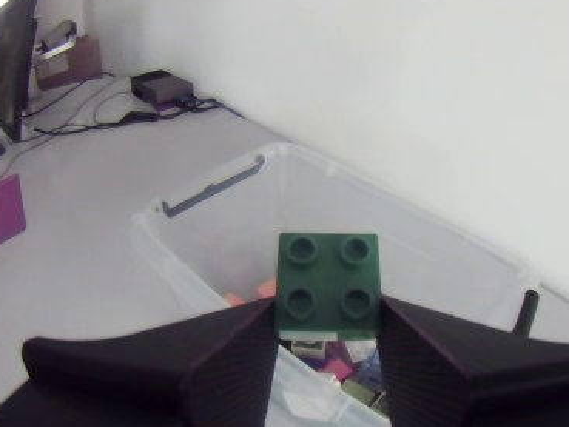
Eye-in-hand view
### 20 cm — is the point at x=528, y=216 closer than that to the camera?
No

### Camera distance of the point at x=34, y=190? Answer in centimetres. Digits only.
59.1

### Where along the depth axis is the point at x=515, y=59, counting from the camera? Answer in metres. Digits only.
0.358

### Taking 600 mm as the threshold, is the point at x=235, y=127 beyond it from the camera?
Yes

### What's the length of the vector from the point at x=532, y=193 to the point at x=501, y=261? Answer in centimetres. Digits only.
27.3

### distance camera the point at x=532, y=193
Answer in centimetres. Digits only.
41.3

